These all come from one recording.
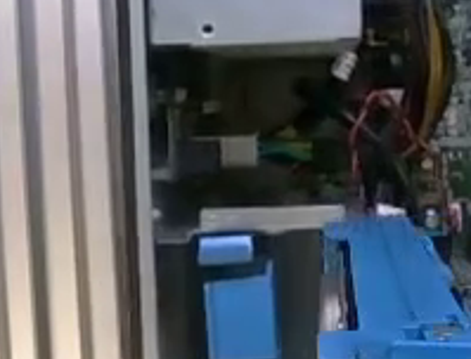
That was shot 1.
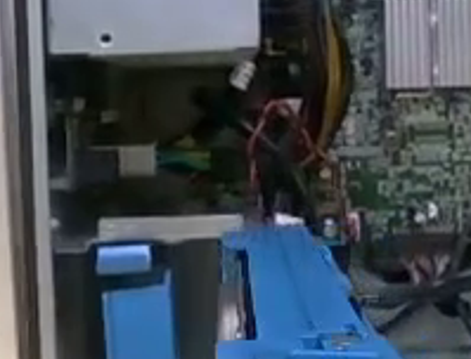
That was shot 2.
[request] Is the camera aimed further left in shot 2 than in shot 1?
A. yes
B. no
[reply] B.
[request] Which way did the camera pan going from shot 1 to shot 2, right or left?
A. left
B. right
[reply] B.
